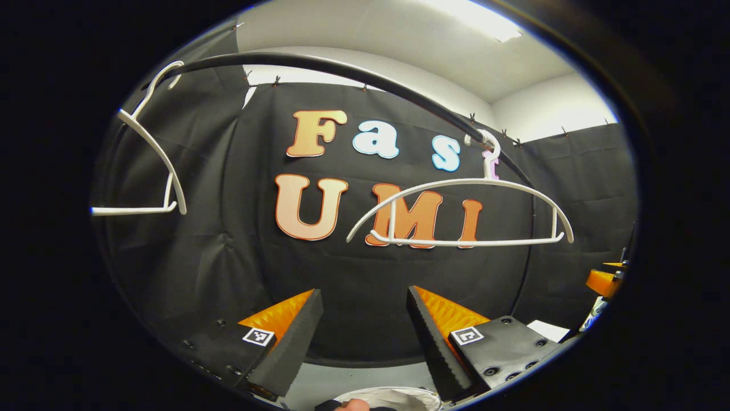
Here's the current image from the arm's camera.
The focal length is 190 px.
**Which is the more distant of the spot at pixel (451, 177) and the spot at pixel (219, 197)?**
The spot at pixel (451, 177)

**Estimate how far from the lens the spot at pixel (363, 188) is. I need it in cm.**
79.4 cm

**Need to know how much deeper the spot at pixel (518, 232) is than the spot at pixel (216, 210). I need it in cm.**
21.5 cm

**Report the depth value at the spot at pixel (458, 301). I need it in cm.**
80.8 cm

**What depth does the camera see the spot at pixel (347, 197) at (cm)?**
78.3 cm

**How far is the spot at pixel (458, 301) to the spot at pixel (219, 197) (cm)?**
137.0 cm

